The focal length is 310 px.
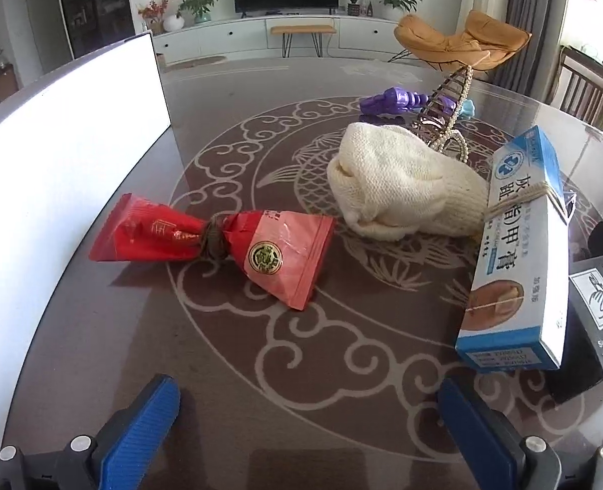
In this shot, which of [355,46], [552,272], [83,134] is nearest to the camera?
[552,272]

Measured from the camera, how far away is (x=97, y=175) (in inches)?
6.92

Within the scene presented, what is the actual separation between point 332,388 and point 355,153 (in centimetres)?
9.8

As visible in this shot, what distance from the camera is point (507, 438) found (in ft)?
0.19

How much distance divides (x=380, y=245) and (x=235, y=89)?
0.28 meters

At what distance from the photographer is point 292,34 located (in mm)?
2145

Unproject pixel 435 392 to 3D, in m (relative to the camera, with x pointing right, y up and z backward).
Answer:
(0.053, -0.056, -0.103)

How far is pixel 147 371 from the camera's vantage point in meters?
0.11

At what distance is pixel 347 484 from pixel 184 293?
109 mm

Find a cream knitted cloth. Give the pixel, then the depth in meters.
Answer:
(400, 188), 0.123 meters

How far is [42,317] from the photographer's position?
5.06 inches

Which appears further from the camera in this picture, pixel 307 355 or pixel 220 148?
pixel 220 148

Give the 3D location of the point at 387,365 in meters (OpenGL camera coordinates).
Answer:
(0.034, -0.047, -0.112)

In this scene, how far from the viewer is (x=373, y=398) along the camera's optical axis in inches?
4.06

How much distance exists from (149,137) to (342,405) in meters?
0.25

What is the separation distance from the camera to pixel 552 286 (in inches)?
3.07

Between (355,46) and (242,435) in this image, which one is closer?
(242,435)

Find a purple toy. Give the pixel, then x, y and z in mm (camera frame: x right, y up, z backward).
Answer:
(392, 101), at (71, 117, -221)

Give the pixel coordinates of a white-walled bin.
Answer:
(39,168)

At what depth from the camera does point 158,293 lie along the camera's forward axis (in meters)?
0.14

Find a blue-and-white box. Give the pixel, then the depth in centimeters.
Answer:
[520, 253], 9.8 centimeters

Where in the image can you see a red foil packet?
(215, 243)
